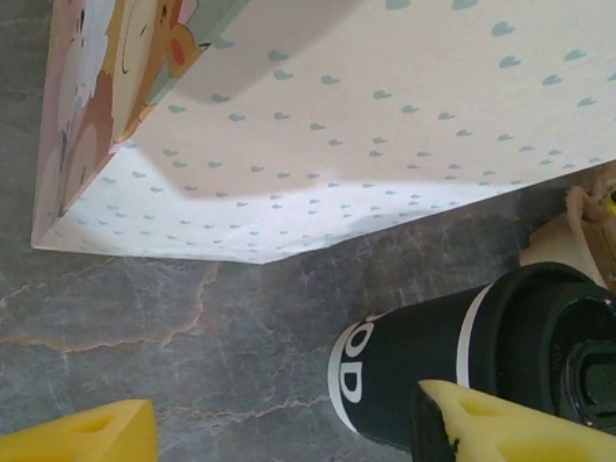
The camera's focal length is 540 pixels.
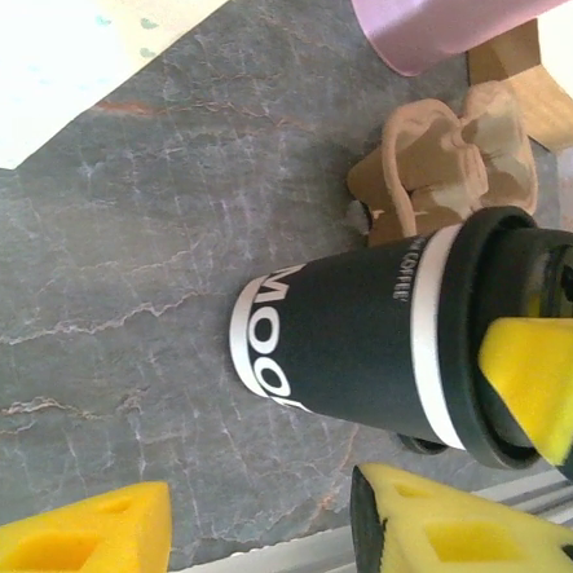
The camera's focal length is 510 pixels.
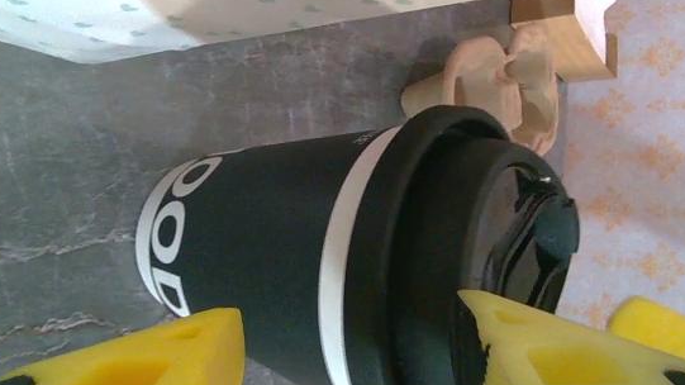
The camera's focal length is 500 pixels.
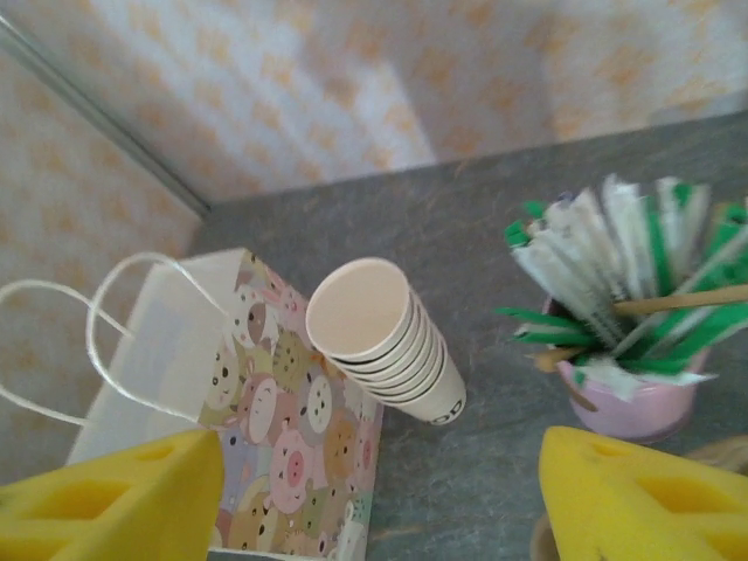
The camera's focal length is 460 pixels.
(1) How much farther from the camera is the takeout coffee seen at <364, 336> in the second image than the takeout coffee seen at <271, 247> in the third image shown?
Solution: 0.052 m
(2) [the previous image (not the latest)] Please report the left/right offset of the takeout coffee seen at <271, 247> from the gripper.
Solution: Left: 0.018 m
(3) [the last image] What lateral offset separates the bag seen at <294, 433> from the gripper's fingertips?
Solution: Left: 0.071 m
